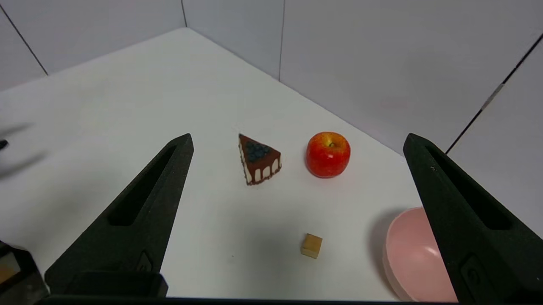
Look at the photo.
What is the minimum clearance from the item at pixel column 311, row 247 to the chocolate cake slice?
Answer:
5 in
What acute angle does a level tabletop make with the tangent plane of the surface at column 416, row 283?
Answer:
2 deg
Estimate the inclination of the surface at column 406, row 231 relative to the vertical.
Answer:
28 deg
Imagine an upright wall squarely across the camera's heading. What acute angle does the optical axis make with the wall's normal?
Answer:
49 deg
